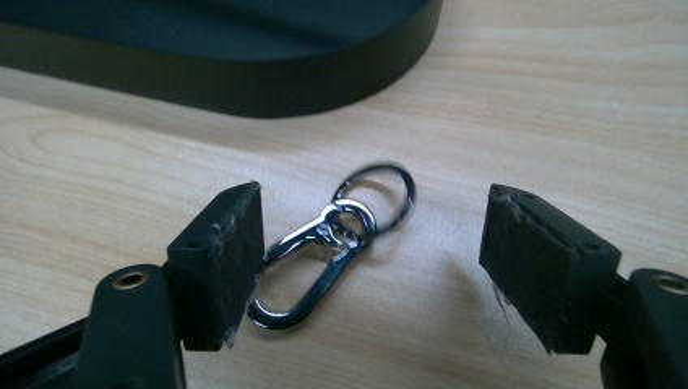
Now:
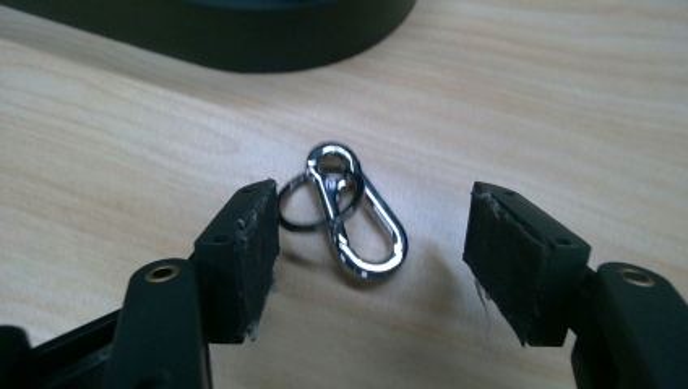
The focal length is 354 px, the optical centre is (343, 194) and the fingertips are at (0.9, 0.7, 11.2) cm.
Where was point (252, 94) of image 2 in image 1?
[282, 139]
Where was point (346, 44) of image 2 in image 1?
[370, 81]
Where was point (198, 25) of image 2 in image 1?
[228, 78]
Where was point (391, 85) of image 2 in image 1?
[421, 117]
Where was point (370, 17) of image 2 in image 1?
[390, 52]
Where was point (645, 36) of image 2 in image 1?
[679, 41]
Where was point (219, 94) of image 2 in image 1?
[251, 142]
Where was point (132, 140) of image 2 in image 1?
[170, 195]
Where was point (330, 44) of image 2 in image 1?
[356, 83]
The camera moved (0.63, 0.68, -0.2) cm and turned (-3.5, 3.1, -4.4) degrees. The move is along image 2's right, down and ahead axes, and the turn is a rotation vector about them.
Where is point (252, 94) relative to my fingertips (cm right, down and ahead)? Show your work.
Match in image 1: (282, 139)
Lens distortion: small
With the camera's turn undone = (282, 139) rotated by (3.5, -3.1, 4.4) degrees = (267, 111)
Shift in y = 111 - 94 = 17 px
Pixels from centre = 111 - 194 = -83 px
Depth = (focal length × move down - pixels from centre × move ahead) / shift = (354 × 0.68 - (-83) × (-0.2)) / 17 = (240.72 - 16.6) / 17 = 224.12 / 17 = 13.2 cm
Right of the camera = (x - centre x) × depth / focal length = (252 - 343) × 13.2 / 354 = -3.4 cm
Down from the camera = (y - centre y) × depth / focal length = (94 - 194) × 13.2 / 354 = -3.7 cm
Offset = (right, down, depth) - fingertips = (-3.4, -3.7, 13.2) - (0.9, 0.7, 11.2) = (-4.3, -4.4, 2.0) cm
Between the fingers? no
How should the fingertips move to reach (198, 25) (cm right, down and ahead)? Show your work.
Match in image 1: (228, 78)
Lens distortion: small
With the camera's turn undone = (228, 78) rotated by (3.5, -3.1, 4.4) degrees = (214, 41)
Shift in x = 214 - 198 = 16 px
Pixels from centre = 214 - 343 = -129 px
Depth = (focal length × move right - pixels from centre × move ahead) / shift = (354 × 0.63 - (-129) × (-0.2)) / 16 = (223.02 - 25.8) / 16 = 197.22 / 16 = 12.3 cm
Right of the camera = (x - centre x) × depth / focal length = (198 - 343) × 12.3 / 354 = -5.0 cm
Down from the camera = (y - centre y) × depth / focal length = (25 - 194) × 12.3 / 354 = -5.9 cm
Offset = (right, down, depth) - fingertips = (-5.0, -5.9, 12.3) - (0.9, 0.7, 11.2) = (-5.9, -6.6, 1.1) cm
Between the fingers? no
